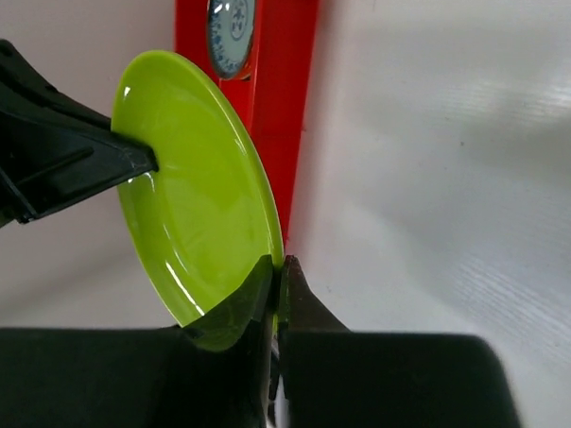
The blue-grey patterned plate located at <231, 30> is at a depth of 49.2 cm.
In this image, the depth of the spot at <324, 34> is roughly 39.2 cm.
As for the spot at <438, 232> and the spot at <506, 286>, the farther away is the spot at <438, 232>.
